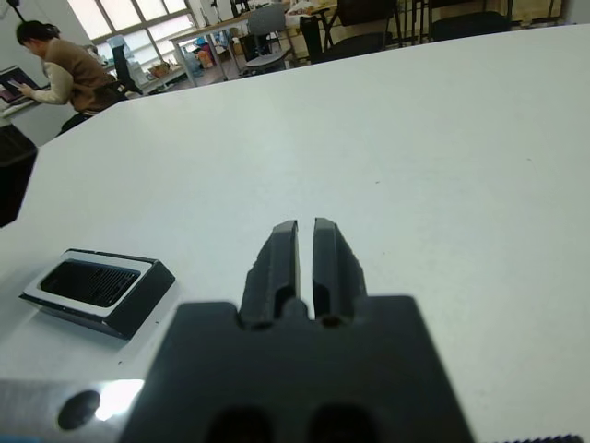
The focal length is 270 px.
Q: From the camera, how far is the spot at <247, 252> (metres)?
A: Around 0.205 metres.
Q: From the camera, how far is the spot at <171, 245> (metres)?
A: Around 0.234 metres.
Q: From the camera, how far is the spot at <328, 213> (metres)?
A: Around 0.215 metres.
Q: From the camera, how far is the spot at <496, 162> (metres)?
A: Around 0.212 metres.
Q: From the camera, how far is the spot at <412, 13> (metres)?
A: Around 2.112 metres.
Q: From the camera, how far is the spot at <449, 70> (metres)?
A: Around 0.379 metres.
